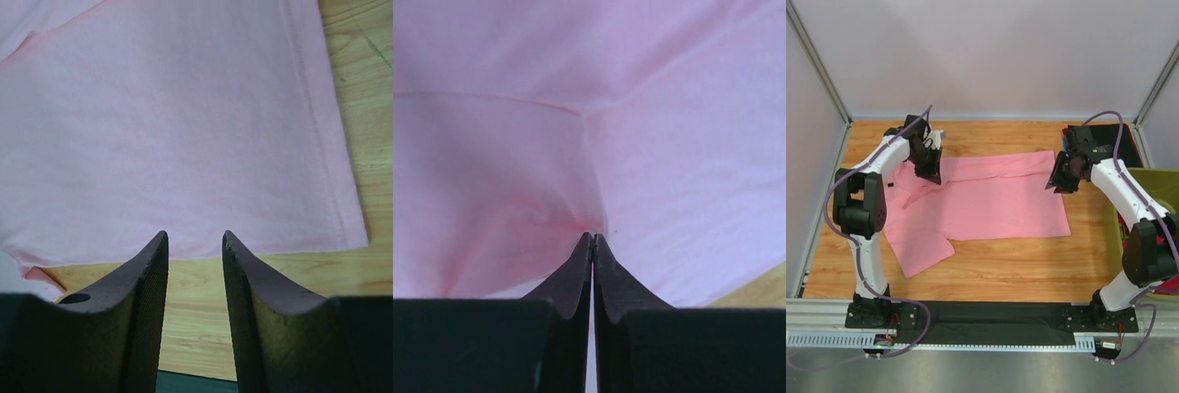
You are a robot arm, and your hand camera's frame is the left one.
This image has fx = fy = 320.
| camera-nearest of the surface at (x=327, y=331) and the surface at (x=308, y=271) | surface at (x=327, y=331) |
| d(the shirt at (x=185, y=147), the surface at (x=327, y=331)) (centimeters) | 23.9 |
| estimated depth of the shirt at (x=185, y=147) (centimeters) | 26.8 |
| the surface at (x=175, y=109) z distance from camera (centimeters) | 25.4 |
